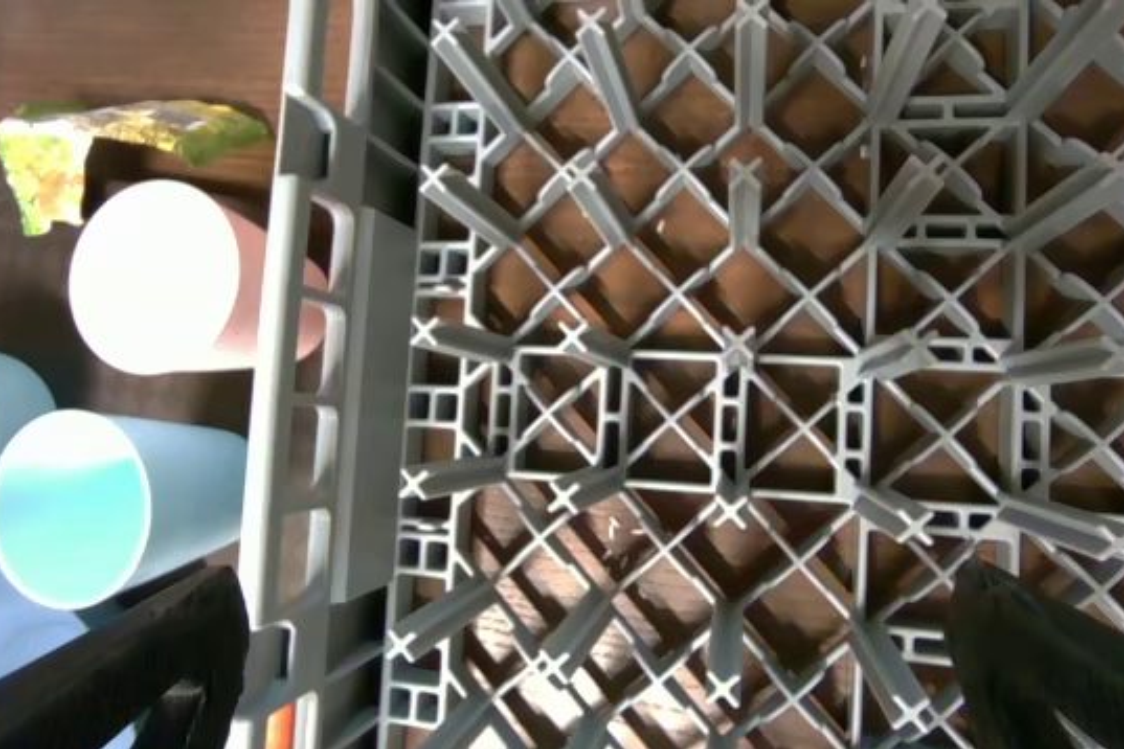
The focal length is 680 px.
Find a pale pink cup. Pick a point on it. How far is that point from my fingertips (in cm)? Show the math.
Where the fingertips would meet: at (601, 622), depth ≈ 9.5 cm
Pale pink cup: at (170, 252), depth ≈ 26.4 cm
Ahead = object depth - fingertip depth = 26.4 - 9.5 = 16.9 cm
Right of the fingertips ≈ -16.9 cm
Down from the fingertips ≈ -8.2 cm
Total distance = sqrt(ahead^2 + right^2 + down^2) = sqrt(16.9^2 + (-16.9)^2 + (-8.2)^2) = 25.3 cm
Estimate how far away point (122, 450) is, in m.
0.309
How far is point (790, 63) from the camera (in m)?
0.294
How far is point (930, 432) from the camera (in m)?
0.271
